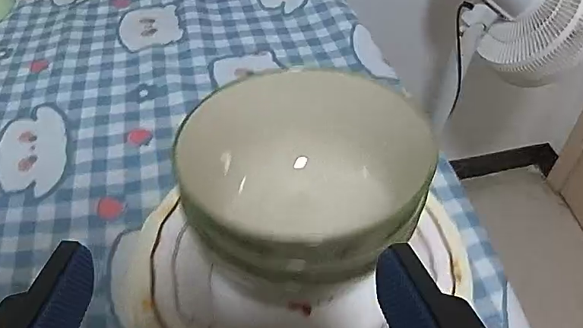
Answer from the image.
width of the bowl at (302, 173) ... 117 mm
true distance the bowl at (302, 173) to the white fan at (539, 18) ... 584 mm
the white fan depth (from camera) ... 597 mm
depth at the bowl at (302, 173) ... 255 mm
